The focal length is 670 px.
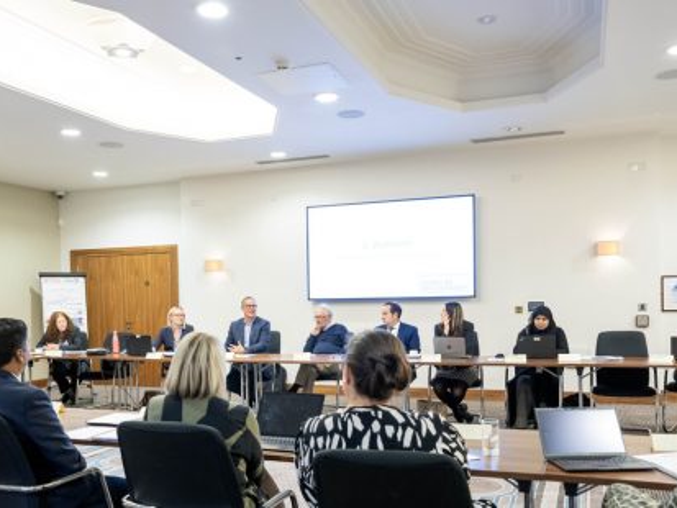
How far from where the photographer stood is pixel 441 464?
1.68 meters

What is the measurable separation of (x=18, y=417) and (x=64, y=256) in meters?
8.46

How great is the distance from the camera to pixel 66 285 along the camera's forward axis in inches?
382

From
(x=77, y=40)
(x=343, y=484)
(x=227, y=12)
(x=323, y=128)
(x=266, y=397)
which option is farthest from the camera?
(x=323, y=128)

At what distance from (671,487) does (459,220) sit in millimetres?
5994

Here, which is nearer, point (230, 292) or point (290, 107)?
point (290, 107)

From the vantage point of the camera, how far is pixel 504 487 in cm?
436

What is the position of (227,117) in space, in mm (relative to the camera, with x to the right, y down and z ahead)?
(-1206, -1477, 7179)

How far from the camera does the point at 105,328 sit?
33.0 feet

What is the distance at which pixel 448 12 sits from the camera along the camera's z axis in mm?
5109

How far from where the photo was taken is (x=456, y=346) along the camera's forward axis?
20.5 feet

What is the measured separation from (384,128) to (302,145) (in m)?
1.07

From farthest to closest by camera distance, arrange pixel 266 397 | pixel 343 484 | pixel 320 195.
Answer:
pixel 320 195, pixel 266 397, pixel 343 484

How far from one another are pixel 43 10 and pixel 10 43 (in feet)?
1.29

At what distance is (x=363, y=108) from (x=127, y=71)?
2.27 m

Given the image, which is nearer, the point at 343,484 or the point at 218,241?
the point at 343,484

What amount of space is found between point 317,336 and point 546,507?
332 centimetres

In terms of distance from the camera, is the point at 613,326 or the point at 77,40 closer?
the point at 77,40

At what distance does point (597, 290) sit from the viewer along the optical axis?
7.66 meters

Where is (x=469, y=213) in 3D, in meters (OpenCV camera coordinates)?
(1.53, -0.47, 8.03)

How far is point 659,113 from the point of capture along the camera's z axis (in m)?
6.65

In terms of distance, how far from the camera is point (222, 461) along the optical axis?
208 centimetres

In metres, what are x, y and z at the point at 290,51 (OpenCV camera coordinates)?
(-0.33, -1.41, 4.66)
